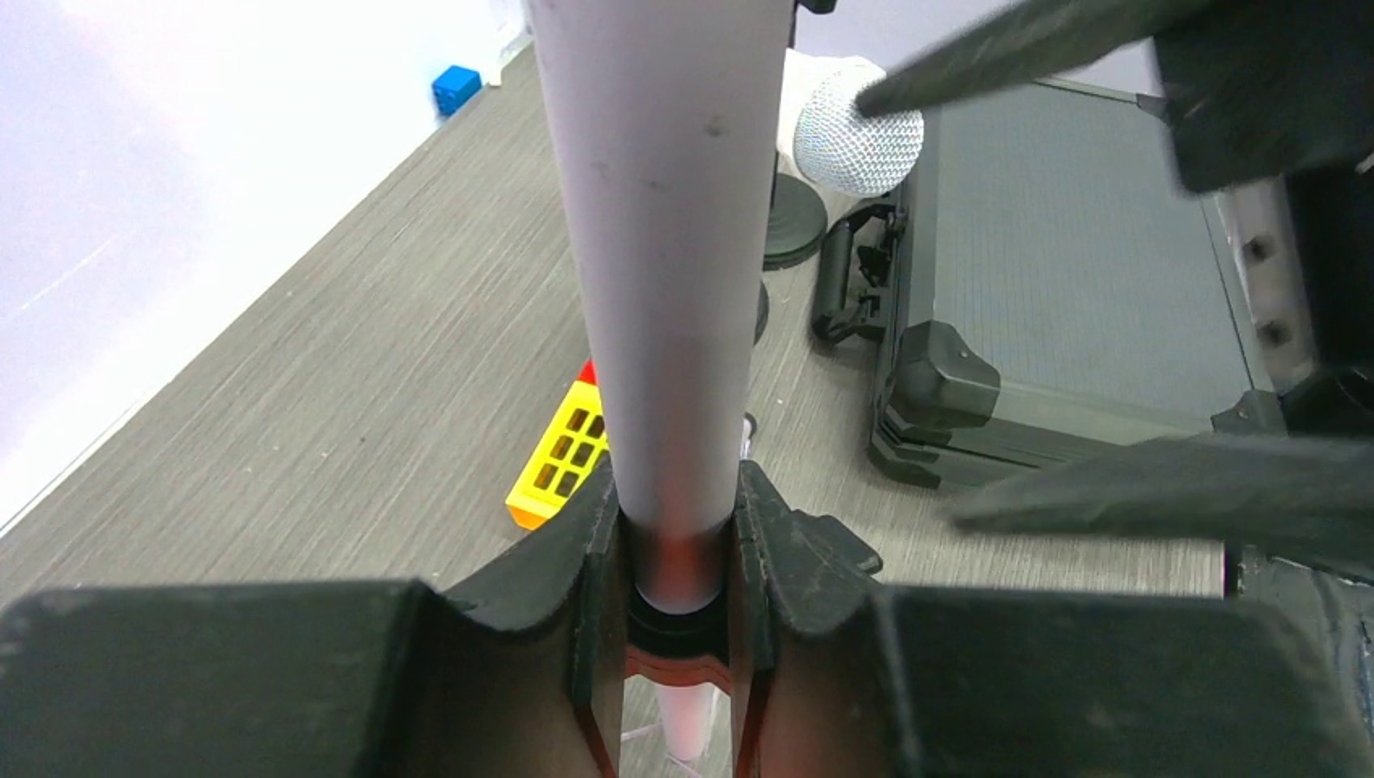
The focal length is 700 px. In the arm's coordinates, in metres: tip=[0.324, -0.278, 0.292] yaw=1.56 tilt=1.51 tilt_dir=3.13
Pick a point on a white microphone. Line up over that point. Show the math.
White microphone: at (851, 153)
Where the gripper would land: (700, 733)
Offset right in the picture ≈ 0.062 m
Offset up in the picture ≈ 0.147 m
Picture right, in the arm's axes = (cos(yaw), sin(yaw)) = (cos(1.56), sin(1.56)) = (0.011, 1.000)
Picture up, in the arm's axes = (-sin(yaw), cos(yaw)) = (-1.000, 0.011)
Move = offset right · picture right + offset up · picture up = 0.062 · (0.011, 1.000) + 0.147 · (-1.000, 0.011) = (-0.146, 0.064) m
Target = tip + move = (0.324, -0.278) + (-0.146, 0.064) = (0.178, -0.214) m
Length of the move = √((-0.146)² + 0.064²) = 0.159 m
Lined up before moving (within 0.02 m)? 0.159 ≥ 0.02, so no
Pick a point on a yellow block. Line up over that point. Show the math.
Yellow block: at (569, 453)
Where the gripper would land: (700, 733)
Offset right in the picture ≈ -0.078 m
Offset up in the picture ≈ 0.152 m
Picture right, in the arm's axes = (cos(yaw), sin(yaw)) = (cos(1.56), sin(1.56)) = (0.011, 1.000)
Picture up, in the arm's axes = (-sin(yaw), cos(yaw)) = (-1.000, 0.011)
Move = offset right · picture right + offset up · picture up = -0.078 · (0.011, 1.000) + 0.152 · (-1.000, 0.011) = (-0.153, -0.076) m
Target = tip + move = (0.324, -0.278) + (-0.153, -0.076) = (0.171, -0.354) m
Length of the move = √((-0.153)² + (-0.076)²) = 0.171 m
Lined up before moving (within 0.02 m)? 0.171 ≥ 0.02, so no
